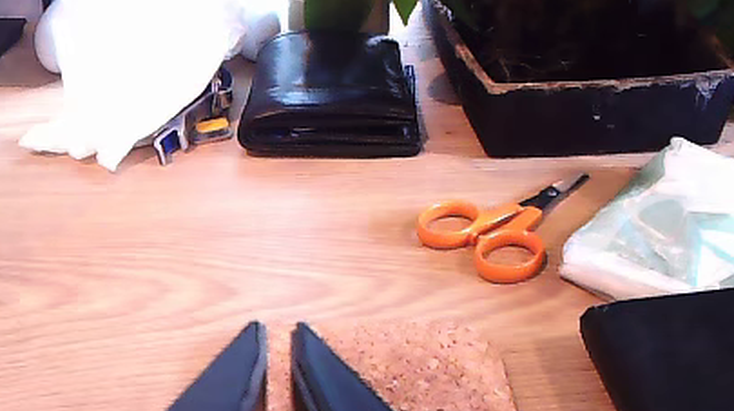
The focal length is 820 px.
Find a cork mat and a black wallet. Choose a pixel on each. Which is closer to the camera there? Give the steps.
Cork mat: at (434, 397), depth ≈ 27.9 cm
Black wallet: at (328, 95), depth ≈ 43.1 cm
Comparison: 27.9 < 43.1
Closer: cork mat
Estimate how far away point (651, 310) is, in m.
0.276
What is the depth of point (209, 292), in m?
0.340
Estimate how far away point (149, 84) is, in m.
0.440
